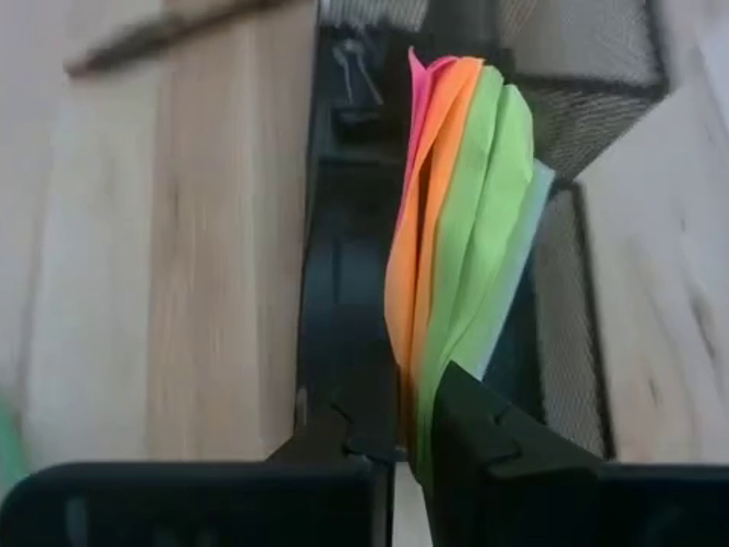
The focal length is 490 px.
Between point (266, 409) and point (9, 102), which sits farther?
point (9, 102)

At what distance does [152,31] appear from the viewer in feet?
0.803

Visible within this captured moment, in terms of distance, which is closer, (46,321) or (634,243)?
(46,321)

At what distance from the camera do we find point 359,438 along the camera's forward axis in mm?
64

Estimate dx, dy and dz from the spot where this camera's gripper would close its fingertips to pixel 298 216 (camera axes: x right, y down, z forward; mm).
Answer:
(-39, -45, 118)

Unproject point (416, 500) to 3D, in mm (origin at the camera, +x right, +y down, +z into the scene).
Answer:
(21, 92, 199)

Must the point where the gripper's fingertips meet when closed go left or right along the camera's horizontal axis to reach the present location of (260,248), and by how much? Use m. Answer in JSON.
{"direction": "left", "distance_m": 0.055}

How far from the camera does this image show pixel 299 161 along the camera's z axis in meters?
0.236

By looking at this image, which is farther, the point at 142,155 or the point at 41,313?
the point at 142,155

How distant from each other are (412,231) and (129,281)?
15.3 cm

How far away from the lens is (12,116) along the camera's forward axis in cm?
21.9

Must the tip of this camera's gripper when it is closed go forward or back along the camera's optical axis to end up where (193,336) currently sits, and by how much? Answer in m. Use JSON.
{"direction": "forward", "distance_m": 0.095}

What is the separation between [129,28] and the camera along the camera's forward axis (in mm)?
243

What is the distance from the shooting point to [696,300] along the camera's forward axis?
24.8cm

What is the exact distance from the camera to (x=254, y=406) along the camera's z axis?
0.655ft

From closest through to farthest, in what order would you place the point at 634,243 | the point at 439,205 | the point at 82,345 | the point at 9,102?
1. the point at 439,205
2. the point at 82,345
3. the point at 9,102
4. the point at 634,243

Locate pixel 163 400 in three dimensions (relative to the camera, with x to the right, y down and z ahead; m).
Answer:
(-0.081, 0.051, 0.195)

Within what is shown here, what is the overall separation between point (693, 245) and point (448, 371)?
23.3 centimetres

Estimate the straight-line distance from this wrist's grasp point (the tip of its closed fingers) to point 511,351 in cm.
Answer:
12.8

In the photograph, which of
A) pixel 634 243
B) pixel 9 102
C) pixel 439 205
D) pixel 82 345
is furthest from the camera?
pixel 634 243

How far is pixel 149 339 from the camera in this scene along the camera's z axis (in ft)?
0.658

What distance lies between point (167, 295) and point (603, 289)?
0.667 feet

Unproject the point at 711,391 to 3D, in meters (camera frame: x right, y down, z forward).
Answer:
(0.165, 0.056, 0.234)

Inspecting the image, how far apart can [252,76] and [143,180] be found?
0.249ft

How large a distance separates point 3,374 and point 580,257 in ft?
0.850

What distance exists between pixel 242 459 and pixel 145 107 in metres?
0.167

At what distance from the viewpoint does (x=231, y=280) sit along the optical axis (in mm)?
213
